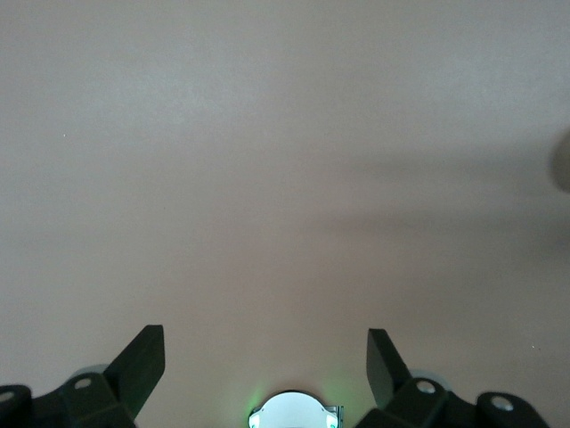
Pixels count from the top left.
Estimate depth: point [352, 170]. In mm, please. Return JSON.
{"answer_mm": 597}

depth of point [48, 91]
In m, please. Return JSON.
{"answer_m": 0.573}

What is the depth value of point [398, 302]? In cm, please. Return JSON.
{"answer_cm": 65.8}

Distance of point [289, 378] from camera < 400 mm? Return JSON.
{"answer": false}

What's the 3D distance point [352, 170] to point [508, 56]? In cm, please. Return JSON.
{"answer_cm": 30.3}

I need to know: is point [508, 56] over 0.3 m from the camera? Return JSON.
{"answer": true}

